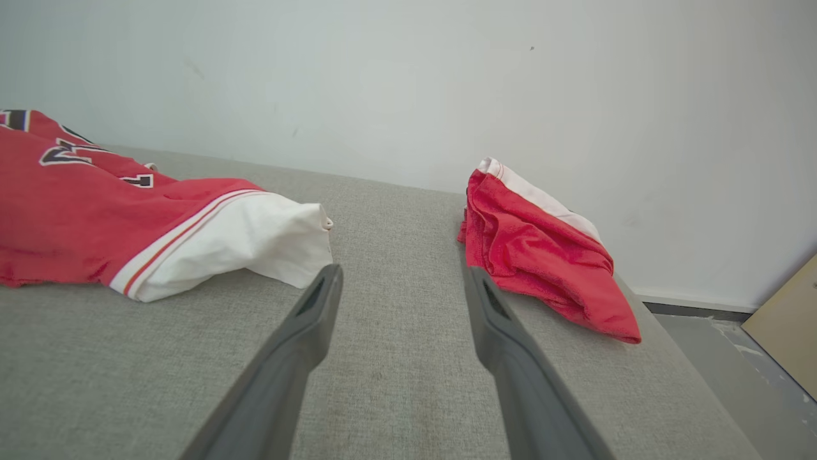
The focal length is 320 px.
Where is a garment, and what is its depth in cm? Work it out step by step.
Position in the image: (532, 241)
Edges: (467, 203), (631, 311)
Size in pixels = sqrt((631 - 467)**2 + (311 - 203)**2) = 196 px
Actual size ~ 15.9 cm
Distance from the camera = focal length * actual size / size in pixels = 320 * 15.9 / 196 = 26.0 cm
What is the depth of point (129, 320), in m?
0.194
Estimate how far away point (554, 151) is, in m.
0.605
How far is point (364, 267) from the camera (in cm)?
26.7
